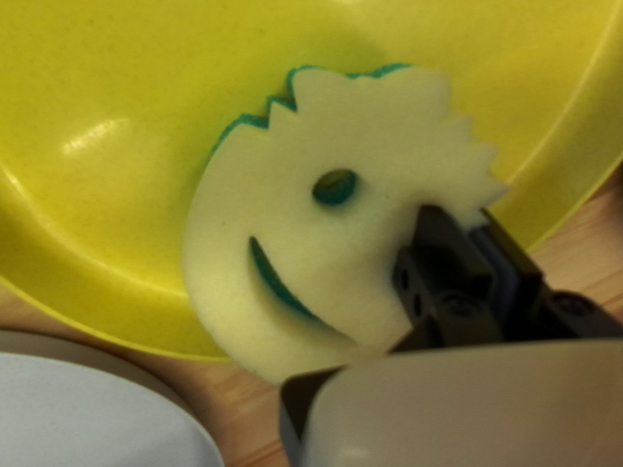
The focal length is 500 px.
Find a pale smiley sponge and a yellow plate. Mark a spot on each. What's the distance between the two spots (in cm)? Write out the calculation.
Pale smiley sponge: at (298, 166), depth ≈ 14.4 cm
Yellow plate: at (48, 108), depth ≈ 15.3 cm
Difference in the image plane ≈ 7.8 cm
Depth difference = 15.3 - 14.4 = 0.9 cm
Distance = sqrt(difference in the image plane^2 + depth difference^2) = sqrt(7.8^2 + 0.9^2) = 7.9 cm
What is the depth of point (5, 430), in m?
0.236
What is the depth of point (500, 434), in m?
0.066
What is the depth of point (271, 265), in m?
0.158
